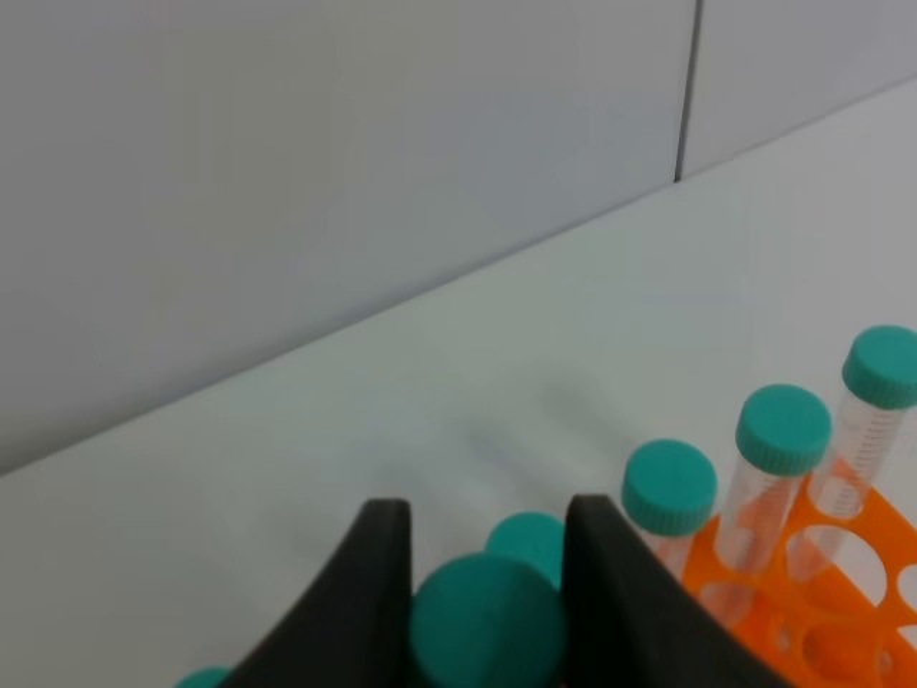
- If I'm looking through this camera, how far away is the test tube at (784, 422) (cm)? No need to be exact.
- It's roughly 23cm from the lens.
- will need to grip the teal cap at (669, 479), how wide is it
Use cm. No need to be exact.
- Roughly 2cm.
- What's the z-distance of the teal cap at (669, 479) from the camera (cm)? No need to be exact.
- Estimated at 22cm.
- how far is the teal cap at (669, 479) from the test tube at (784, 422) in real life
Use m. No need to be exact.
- Estimated: 0.03m.
